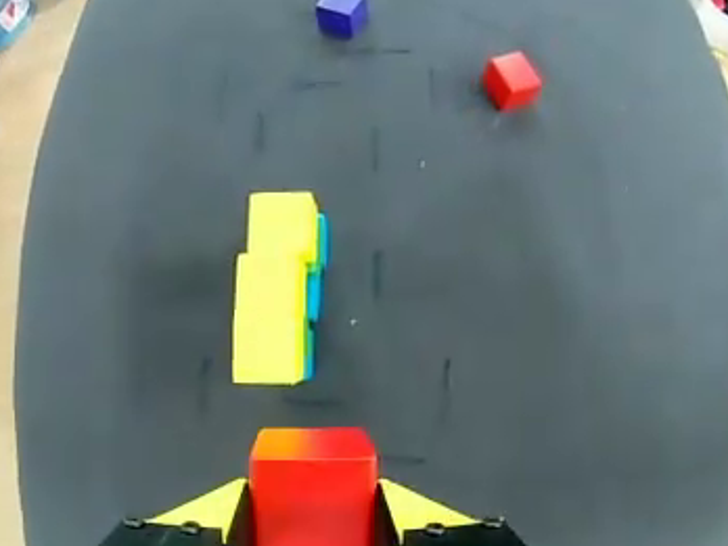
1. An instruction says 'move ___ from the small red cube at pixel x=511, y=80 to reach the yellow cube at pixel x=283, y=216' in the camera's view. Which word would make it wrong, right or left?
right
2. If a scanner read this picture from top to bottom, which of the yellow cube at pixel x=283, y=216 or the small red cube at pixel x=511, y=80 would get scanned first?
the small red cube
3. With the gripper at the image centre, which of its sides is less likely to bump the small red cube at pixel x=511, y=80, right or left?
left
